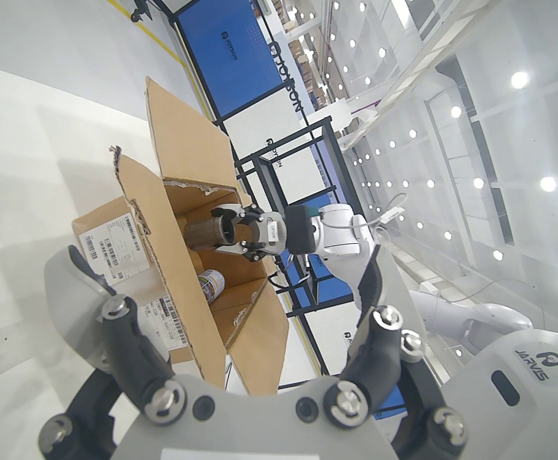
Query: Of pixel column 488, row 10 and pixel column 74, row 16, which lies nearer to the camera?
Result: pixel column 74, row 16
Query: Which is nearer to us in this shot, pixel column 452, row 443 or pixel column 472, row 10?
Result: pixel column 452, row 443
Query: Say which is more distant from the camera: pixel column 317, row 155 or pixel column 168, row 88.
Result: pixel column 317, row 155
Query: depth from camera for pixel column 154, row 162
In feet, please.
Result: 1.8
